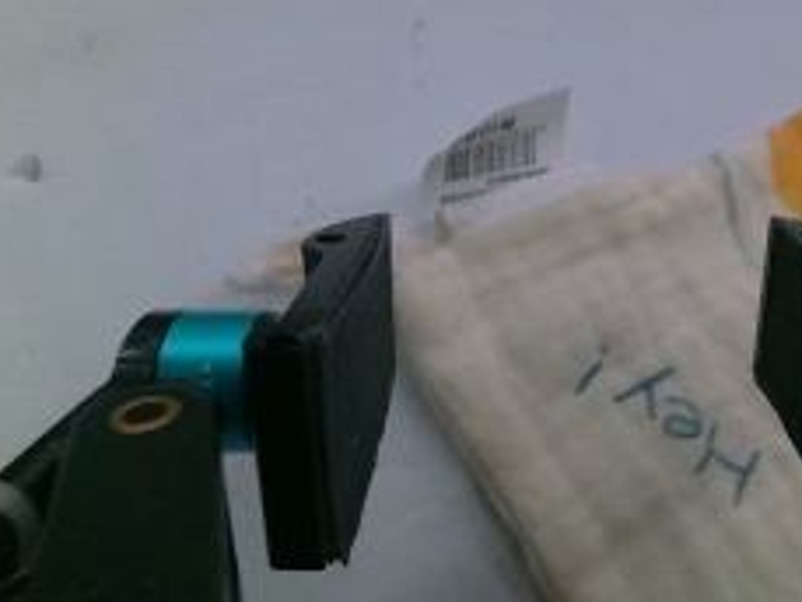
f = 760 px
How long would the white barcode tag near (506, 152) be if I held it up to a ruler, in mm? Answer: Probably 31 mm.
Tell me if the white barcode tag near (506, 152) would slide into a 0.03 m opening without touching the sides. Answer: yes
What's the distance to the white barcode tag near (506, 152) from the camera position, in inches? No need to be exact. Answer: 6 in.
